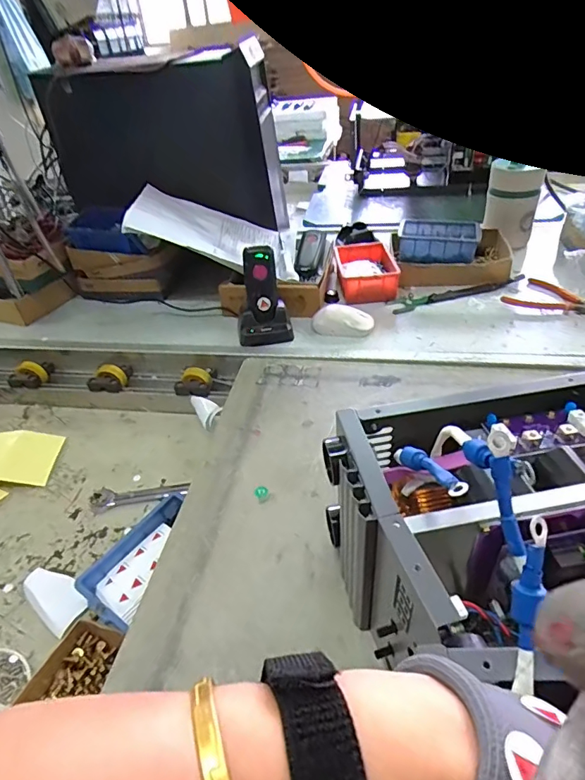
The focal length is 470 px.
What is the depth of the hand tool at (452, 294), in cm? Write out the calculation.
Edges: (392, 309), (525, 277)
Real size across the view ≈ 23.9 cm
Size in pixels = √((525 − 392)² + (309 − 277)²) = 137 px
Depth = focal length × real size / size in pixels = 470 × 23.9 / 137 = 82.0 cm
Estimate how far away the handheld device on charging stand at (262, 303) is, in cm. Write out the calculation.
Edges: (251, 246), (267, 345)
Real size across the view ≈ 15.7 cm
Size in pixels = √((267 − 251)² + (345 − 246)²) = 100 px
Depth = focal length × real size / size in pixels = 470 × 15.7 / 100 = 73.8 cm
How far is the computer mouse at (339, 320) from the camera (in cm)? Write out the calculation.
Edges: (311, 320), (374, 322)
Real size across the view ≈ 10.2 cm
Size in pixels = √((374 − 311)² + (322 − 320)²) = 63 px
Depth = focal length × real size / size in pixels = 470 × 10.2 / 63 = 76.1 cm
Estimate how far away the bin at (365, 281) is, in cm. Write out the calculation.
Edges: (336, 272), (400, 272)
Real size across the view ≈ 12.0 cm
Size in pixels = 400 − 336 = 64 px
Depth = focal length × real size / size in pixels = 470 × 12.0 / 64 = 88.1 cm
